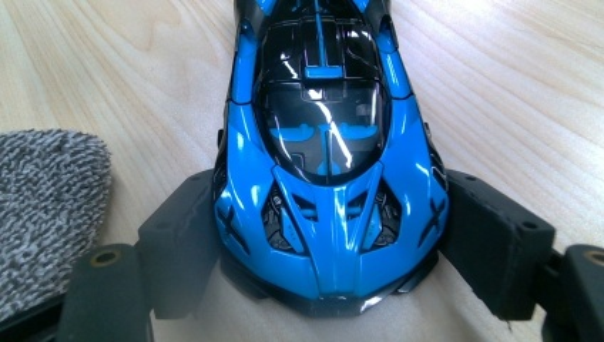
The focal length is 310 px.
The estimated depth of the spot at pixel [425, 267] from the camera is 3.1 inches.
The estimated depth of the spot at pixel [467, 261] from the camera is 3.0 inches.
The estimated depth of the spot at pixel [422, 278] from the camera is 3.6 inches.
